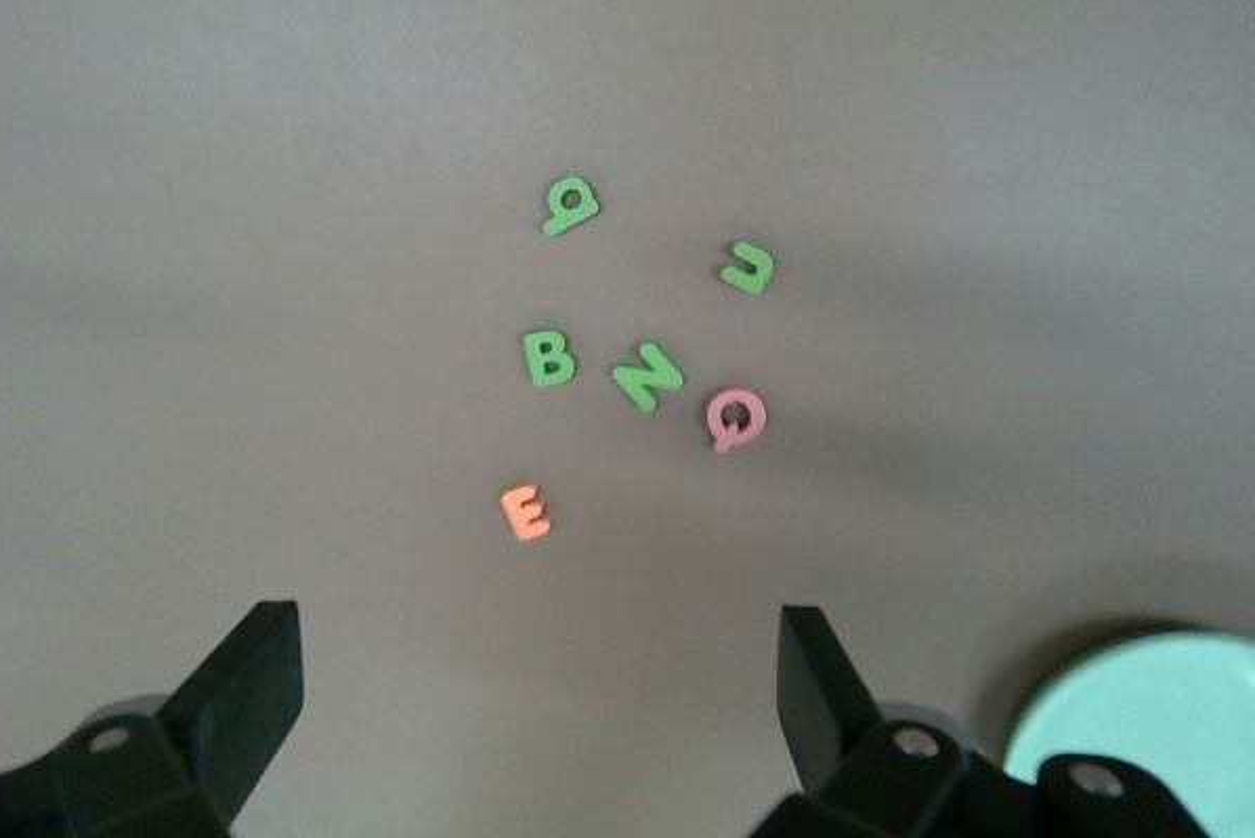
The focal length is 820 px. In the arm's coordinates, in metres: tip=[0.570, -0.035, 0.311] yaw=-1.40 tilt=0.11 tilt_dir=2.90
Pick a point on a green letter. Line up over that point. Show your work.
Green letter: at (632, 376)
Where the gripper would land: (595, 351)
Offset right in the picture ≈ 0.021 m
Offset up in the picture ≈ -0.015 m
Picture right, in the arm's axes = (cos(yaw), sin(yaw)) = (cos(-1.40), sin(-1.40)) = (0.170, -0.985)
Picture up, in the arm's axes = (-sin(yaw), cos(yaw)) = (0.985, 0.170)
Move = offset right · picture right + offset up · picture up = 0.021 · (0.170, -0.985) + (-0.015) · (0.985, 0.170) = (-0.011, -0.023) m
Goal = tip + move = (0.570, -0.035) + (-0.011, -0.023) = (0.559, -0.058) m
Length of the move = √((-0.011)² + (-0.023)²) = 0.025 m
Lined up to begin with (within 0.02 m)? 0.025 ≥ 0.02, so no
